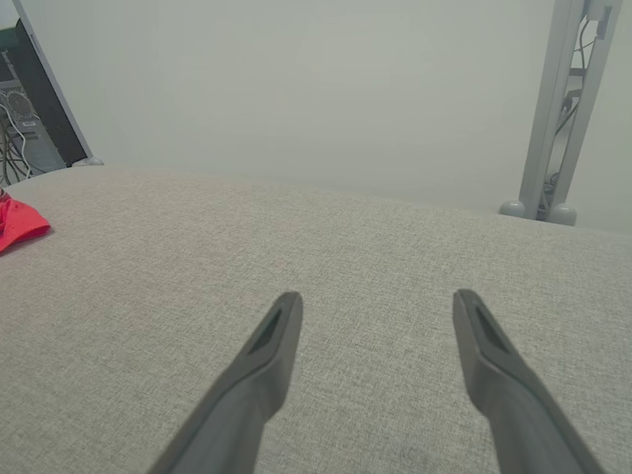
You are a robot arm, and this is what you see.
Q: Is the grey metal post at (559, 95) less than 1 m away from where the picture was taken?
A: Yes
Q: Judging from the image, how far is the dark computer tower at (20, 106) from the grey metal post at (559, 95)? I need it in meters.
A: 1.62
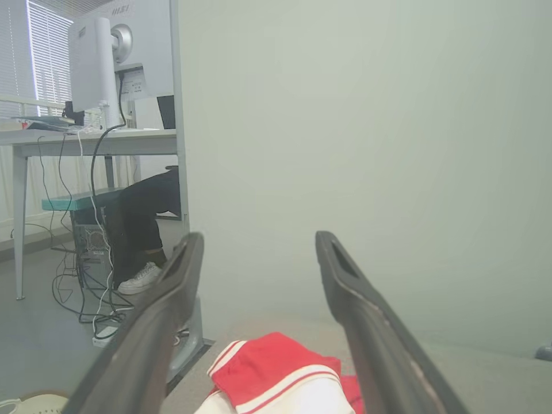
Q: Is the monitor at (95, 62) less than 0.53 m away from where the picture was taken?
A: No
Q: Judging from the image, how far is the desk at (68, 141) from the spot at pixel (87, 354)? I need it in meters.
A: 0.81
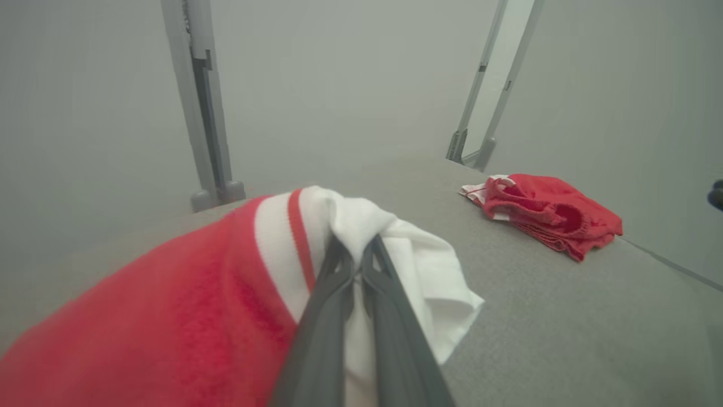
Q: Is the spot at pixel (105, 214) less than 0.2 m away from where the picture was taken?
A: No
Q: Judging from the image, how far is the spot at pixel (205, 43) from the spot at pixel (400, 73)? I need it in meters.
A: 0.53
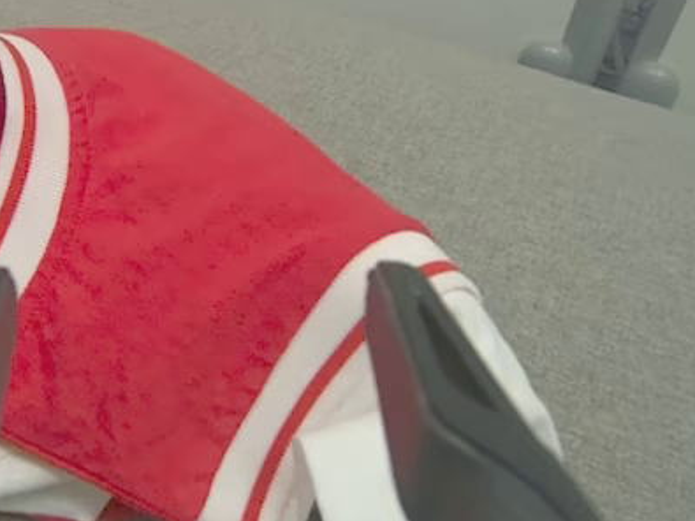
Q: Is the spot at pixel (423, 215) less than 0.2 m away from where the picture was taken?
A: No
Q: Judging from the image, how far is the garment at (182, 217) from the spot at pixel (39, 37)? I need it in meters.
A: 0.08
